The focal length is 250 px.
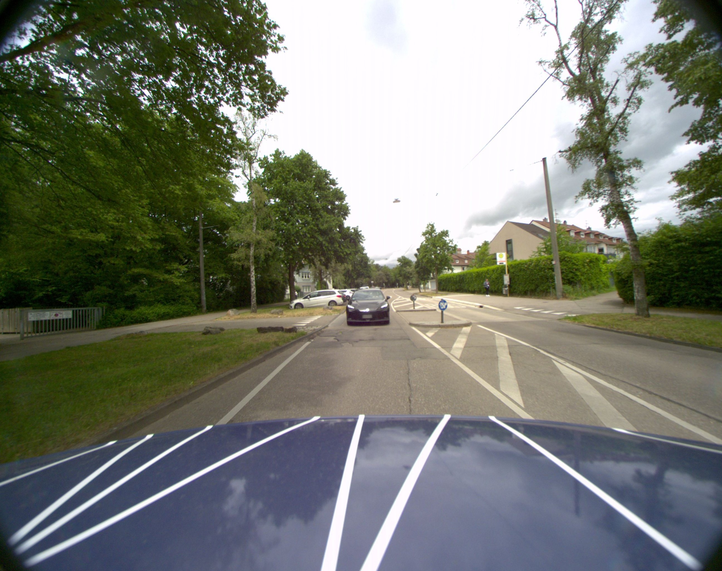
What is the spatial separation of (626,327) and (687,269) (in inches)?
145

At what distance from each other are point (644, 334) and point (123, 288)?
25.3 metres

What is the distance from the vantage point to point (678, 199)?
10.1 metres

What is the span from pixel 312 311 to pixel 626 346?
15.0m

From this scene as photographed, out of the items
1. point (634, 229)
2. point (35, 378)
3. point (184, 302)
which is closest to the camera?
point (35, 378)

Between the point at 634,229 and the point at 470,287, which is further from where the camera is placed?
the point at 470,287

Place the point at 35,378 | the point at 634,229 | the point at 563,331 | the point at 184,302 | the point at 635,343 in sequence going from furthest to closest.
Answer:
the point at 184,302 → the point at 563,331 → the point at 634,229 → the point at 635,343 → the point at 35,378

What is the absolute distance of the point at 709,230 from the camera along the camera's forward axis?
8756mm

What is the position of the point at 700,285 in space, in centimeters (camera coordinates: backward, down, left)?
(-887, -10, -1182)

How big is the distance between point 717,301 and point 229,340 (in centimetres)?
1668

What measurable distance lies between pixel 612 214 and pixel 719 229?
9.85ft

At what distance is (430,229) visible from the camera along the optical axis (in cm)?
3572

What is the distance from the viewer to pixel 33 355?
26.5ft

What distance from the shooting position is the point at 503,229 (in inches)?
1836

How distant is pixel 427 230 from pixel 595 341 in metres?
30.0

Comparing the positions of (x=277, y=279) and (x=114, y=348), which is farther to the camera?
(x=277, y=279)

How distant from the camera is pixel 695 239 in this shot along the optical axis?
29.8ft

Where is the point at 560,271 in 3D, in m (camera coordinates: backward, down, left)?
(-15.90, -1.05, -12.43)

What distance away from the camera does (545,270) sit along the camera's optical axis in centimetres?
1772

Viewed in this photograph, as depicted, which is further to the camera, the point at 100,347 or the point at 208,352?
the point at 100,347

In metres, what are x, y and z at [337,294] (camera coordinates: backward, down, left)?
(-21.49, 0.49, 2.10)

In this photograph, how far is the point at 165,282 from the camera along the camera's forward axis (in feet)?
61.9

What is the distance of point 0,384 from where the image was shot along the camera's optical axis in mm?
4980
